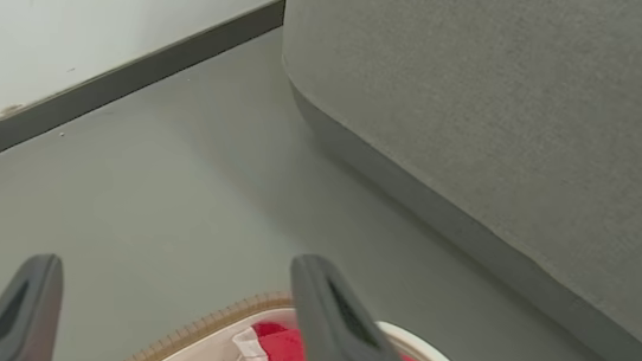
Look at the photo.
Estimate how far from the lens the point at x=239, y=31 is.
The point at x=239, y=31 sits about 88.8 cm away.
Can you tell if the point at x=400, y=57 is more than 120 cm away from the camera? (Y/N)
N
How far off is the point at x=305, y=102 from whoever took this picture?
It's 65.4 cm away.
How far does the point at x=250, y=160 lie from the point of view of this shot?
Roughly 73.7 cm.
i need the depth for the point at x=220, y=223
65.8 cm, roughly.
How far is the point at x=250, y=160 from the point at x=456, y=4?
34.3 cm
